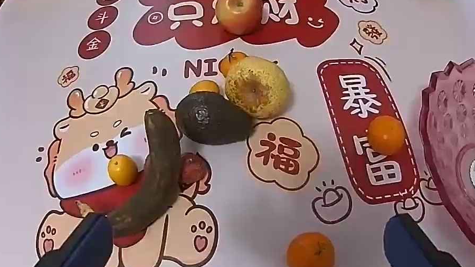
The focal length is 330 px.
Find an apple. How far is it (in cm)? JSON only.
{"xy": [240, 11], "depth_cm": 42.5}
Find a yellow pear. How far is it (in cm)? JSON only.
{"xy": [257, 94], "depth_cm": 33.8}
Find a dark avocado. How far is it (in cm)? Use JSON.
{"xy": [212, 119], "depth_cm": 33.0}
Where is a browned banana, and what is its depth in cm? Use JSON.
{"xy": [152, 173], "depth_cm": 29.4}
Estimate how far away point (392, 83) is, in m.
0.415
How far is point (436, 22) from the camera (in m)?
0.497
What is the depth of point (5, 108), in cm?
39.1
